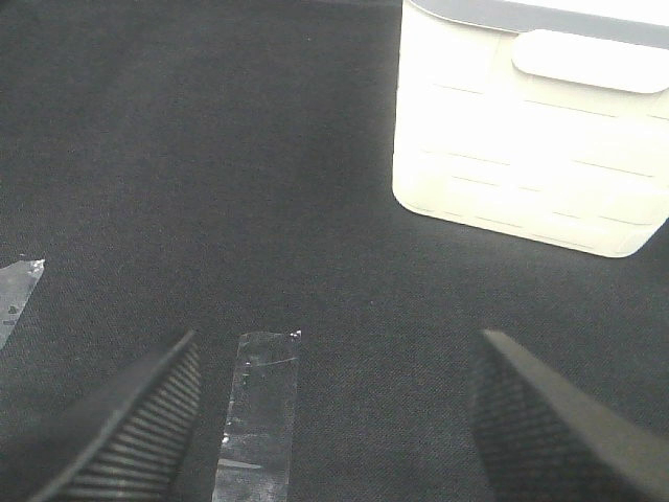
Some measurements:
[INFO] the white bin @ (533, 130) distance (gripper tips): 27.9 cm.
